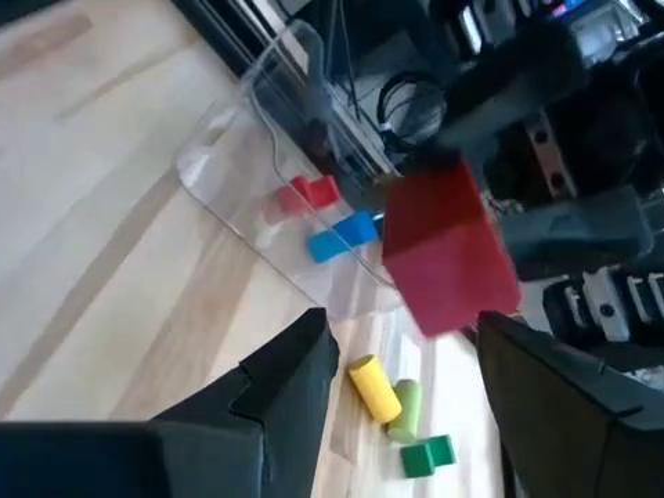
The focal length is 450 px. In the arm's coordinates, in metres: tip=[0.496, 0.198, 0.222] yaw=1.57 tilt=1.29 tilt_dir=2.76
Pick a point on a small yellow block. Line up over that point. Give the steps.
Small yellow block: at (365, 368)
Going straight down, the gripper lands at: (18, 483)
Gap right in the picture ~ 0.228 m
Gap up in the picture ~ 0.145 m
Picture right, in the arm's axes = (cos(yaw), sin(yaw)) = (cos(1.57), sin(1.57)) = (0.001, 1.000)
Picture up, in the arm's axes = (-sin(yaw), cos(yaw)) = (-1.000, 0.001)
Move = gap right * picture right + gap up * picture up = 0.228 * (0.001, 1.000) + 0.145 * (-1.000, 0.001) = (-0.145, 0.228) m
Goal = tip + move = (0.496, 0.198) + (-0.145, 0.228) = (0.351, 0.426) m
Length of the move = sqrt((-0.145)**2 + 0.228**2) = 0.270 m
Lined up already (within 0.02 m)? 0.270 >= 0.02, so no
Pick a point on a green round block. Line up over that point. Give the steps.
Green round block: at (408, 389)
Going straight down, the gripper lands at: (18, 483)
Gap right in the picture ~ 0.301 m
Gap up in the picture ~ 0.152 m
Picture right, in the arm's axes = (cos(yaw), sin(yaw)) = (cos(1.57), sin(1.57)) = (0.001, 1.000)
Picture up, in the arm's axes = (-sin(yaw), cos(yaw)) = (-1.000, 0.001)
Move = gap right * picture right + gap up * picture up = 0.301 * (0.001, 1.000) + 0.152 * (-1.000, 0.001) = (-0.152, 0.301) m
Goal = tip + move = (0.496, 0.198) + (-0.152, 0.301) = (0.344, 0.499) m
Length of the move = sqrt((-0.152)**2 + 0.301**2) = 0.337 m
Lined up already (within 0.02 m)? 0.337 >= 0.02, so no
